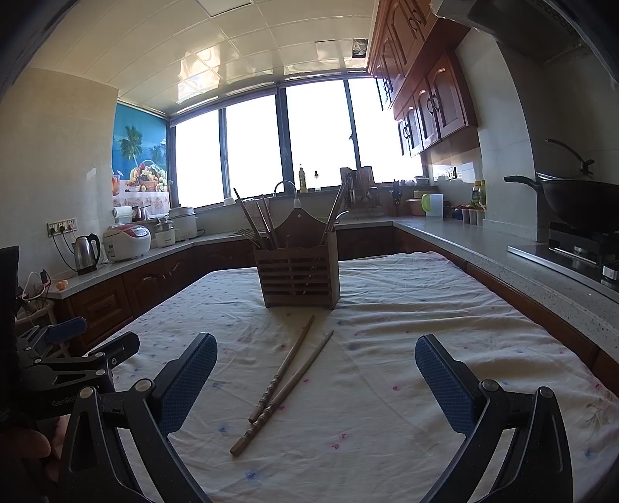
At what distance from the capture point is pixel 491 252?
1.560 feet

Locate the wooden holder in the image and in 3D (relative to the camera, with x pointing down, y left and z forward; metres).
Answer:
(298, 274), at (0.017, 0.030, 0.440)

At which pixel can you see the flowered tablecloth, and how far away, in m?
(406, 406), 0.188 m

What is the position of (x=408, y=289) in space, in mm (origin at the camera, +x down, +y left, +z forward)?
(50, -197, 471)

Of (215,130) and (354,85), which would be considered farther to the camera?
(215,130)

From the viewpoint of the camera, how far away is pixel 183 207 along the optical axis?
1892 millimetres

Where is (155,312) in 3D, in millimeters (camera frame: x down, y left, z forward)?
(113, 379, 471)

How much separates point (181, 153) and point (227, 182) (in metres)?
0.762

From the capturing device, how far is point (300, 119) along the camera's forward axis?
6.709 ft

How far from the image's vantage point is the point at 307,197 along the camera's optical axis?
6.622 feet

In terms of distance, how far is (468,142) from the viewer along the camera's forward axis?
1008mm

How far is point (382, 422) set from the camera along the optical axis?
0.572 feet

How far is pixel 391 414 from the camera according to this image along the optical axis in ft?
0.597

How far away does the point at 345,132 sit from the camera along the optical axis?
2032 millimetres

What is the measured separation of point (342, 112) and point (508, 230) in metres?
1.948

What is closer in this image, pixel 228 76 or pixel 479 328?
pixel 479 328

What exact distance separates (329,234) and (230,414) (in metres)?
0.321

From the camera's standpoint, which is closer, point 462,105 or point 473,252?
point 473,252

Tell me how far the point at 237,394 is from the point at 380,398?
154 mm
